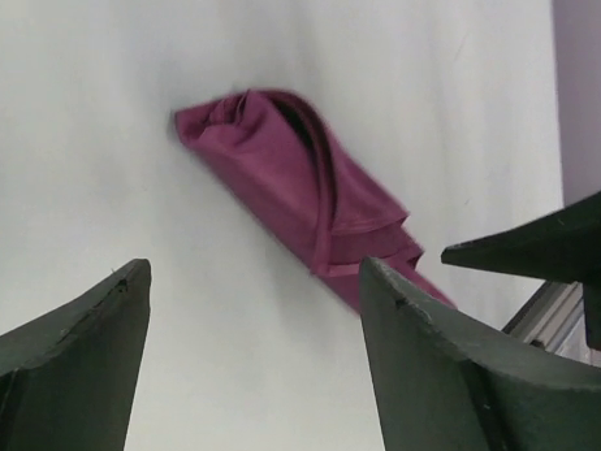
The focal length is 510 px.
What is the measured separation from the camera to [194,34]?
25.3 centimetres

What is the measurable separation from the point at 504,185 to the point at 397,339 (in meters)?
0.485

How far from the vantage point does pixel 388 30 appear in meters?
0.377

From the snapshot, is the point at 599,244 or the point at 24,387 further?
the point at 599,244

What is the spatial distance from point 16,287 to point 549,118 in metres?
0.626

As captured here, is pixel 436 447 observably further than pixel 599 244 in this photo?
No

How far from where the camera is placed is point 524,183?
1.949ft

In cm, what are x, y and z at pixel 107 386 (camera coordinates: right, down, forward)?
(-4.1, 3.4, 10.6)

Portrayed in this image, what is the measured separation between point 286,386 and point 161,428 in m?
0.091

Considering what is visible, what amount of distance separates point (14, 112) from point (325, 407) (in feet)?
0.889

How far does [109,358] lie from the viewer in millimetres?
107

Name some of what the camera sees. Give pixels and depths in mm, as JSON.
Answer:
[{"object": "napkin", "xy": [294, 186], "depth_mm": 273}]

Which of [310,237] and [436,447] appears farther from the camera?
[310,237]

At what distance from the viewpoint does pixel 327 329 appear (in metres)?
0.352

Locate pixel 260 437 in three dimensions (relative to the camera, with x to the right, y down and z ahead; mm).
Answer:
(-25, 129, 312)

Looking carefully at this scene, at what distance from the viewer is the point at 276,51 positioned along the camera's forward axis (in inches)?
11.65

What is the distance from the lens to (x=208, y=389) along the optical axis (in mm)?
279

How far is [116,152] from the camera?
227 millimetres
